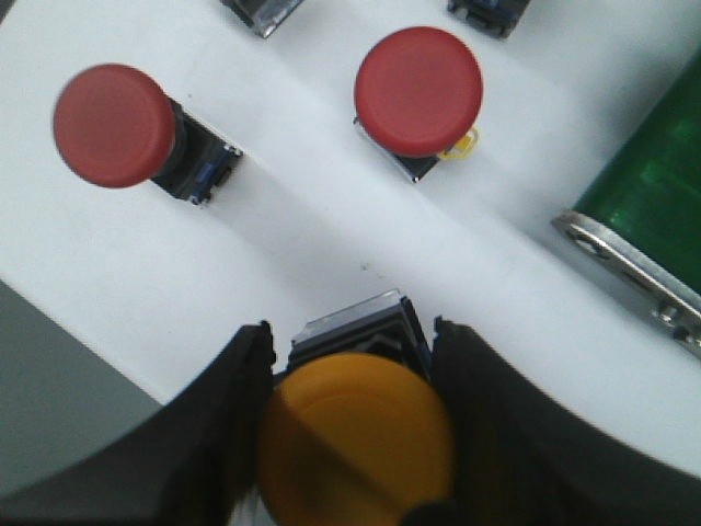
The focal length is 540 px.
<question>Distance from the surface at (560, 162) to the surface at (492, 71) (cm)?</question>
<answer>About 4.9 centimeters</answer>
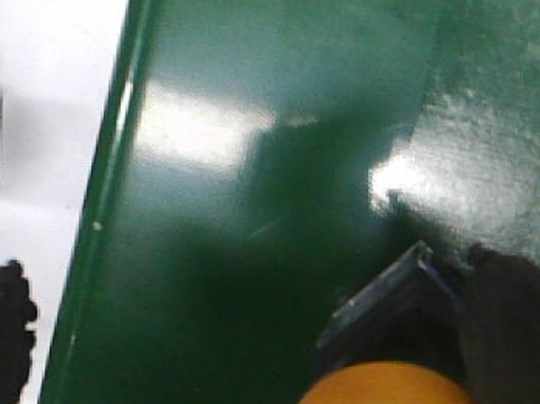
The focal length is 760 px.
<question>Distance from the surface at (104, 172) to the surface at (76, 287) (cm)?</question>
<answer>About 3.3 centimeters</answer>
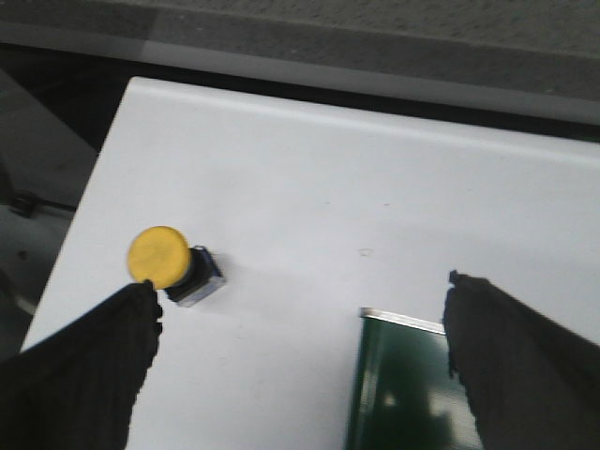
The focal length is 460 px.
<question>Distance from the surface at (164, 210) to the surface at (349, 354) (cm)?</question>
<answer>About 17.5 centimeters</answer>
